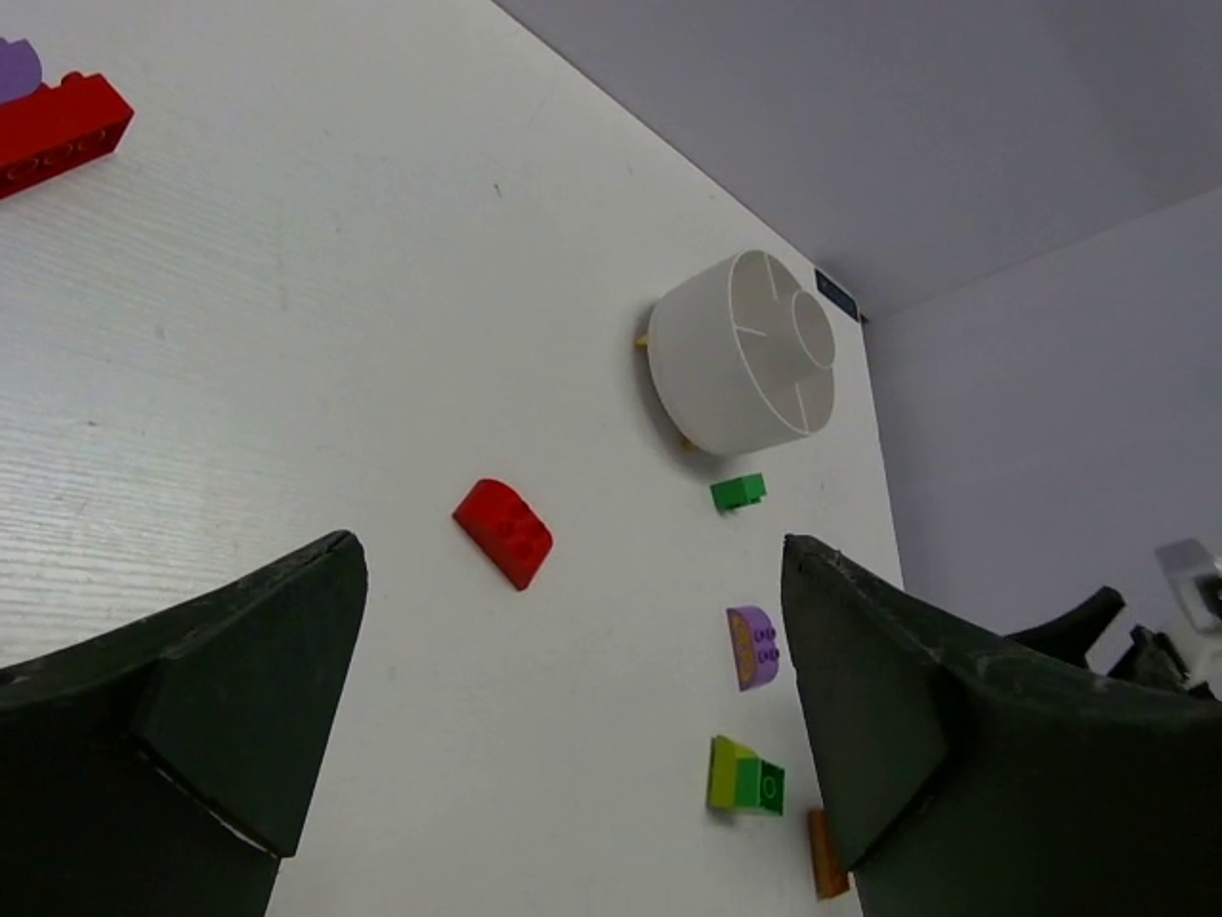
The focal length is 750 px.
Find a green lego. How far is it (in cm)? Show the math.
Position in the image: (739, 491)
Edges: (713, 499), (765, 486)
Apparent size = sqrt((765 - 713)^2 + (499 - 486)^2) = 54 px
Physical size: about 4.3 cm
Distance from the camera = focal length * physical size / apparent size = 750 * 4.3 / 54 = 59.7 cm
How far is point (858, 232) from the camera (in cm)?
83.5
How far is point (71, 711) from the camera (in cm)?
6.8
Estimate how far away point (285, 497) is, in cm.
35.4
